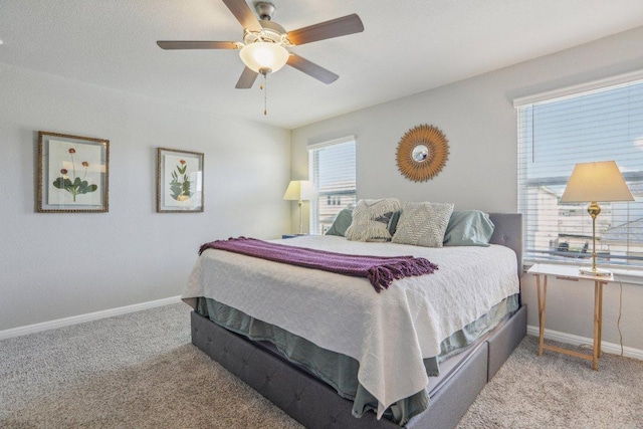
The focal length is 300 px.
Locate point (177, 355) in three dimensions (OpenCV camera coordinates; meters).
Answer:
(-1.09, 1.07, 2.31)

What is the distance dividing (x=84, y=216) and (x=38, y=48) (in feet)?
4.91

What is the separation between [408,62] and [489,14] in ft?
2.44

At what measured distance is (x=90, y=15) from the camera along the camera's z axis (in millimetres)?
2023

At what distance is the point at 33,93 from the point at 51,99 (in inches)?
5.0

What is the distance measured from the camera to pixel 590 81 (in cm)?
238

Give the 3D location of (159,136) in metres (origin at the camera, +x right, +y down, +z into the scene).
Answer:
(-1.89, -0.91, 3.55)

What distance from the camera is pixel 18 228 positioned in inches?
108

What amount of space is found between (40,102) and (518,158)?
14.5 ft

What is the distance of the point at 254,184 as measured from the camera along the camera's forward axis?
176 inches

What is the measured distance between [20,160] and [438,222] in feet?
12.4

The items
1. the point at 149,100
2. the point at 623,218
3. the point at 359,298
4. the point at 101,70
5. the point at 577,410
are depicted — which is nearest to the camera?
the point at 359,298

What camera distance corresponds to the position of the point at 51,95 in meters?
2.87

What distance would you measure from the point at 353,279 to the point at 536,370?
66.6 inches

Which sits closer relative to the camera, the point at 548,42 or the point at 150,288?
the point at 548,42

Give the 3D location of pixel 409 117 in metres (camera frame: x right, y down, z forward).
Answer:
(1.01, -1.11, 3.48)

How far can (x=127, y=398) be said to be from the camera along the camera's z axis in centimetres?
179

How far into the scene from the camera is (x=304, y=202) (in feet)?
15.6

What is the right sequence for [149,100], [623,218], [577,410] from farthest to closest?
1. [149,100]
2. [623,218]
3. [577,410]

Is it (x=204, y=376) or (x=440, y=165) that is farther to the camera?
(x=440, y=165)

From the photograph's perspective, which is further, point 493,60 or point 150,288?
point 150,288

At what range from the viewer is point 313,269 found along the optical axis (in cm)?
156

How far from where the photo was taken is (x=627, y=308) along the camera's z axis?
2.29m
